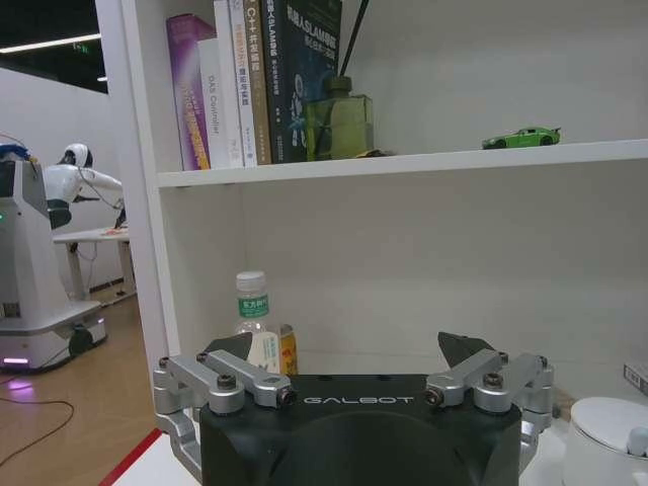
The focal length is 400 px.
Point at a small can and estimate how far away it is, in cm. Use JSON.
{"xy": [289, 343], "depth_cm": 62.5}
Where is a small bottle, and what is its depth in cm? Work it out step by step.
Pixel: (338, 120)
Endpoints: (306, 119), (372, 116)
Size in the image = √((372 - 306)² + (119 - 116)²) = 66 px
Physical size ≈ 9.3 cm
Distance from the camera = focal length × physical size / size in the image = 400 × 9.3 / 66 = 56.4 cm
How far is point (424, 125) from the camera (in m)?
0.646
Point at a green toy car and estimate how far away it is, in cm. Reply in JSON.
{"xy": [534, 136], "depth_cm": 44.9}
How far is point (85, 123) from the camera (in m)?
4.258
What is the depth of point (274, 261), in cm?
75.3
